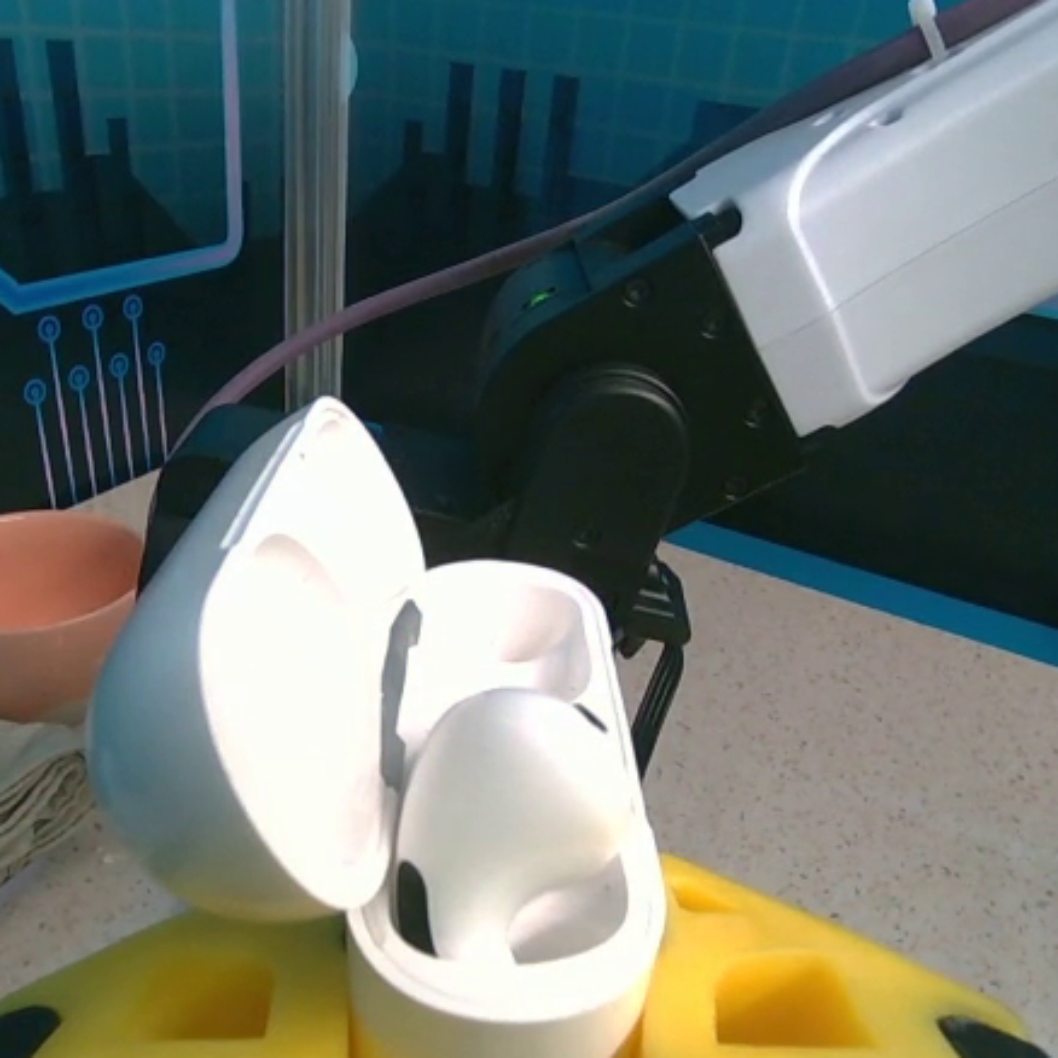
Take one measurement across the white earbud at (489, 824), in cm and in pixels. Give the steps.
Real size ≈ 1.4 cm
Opposite edges: (405, 800), (612, 859)
Size in the image = √((612 - 405)² + (859 - 800)²) = 215 px
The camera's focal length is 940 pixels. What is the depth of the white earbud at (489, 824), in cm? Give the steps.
Depth = focal length · real size / size in the image = 940 · 1.4 / 215 = 6.1 cm
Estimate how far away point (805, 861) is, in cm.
43.9
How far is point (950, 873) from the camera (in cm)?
44.0
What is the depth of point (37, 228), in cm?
59.2
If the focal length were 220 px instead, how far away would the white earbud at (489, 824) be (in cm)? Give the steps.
Depth = focal length · real size / size in the image = 220 · 1.4 / 215 = 1.4 cm
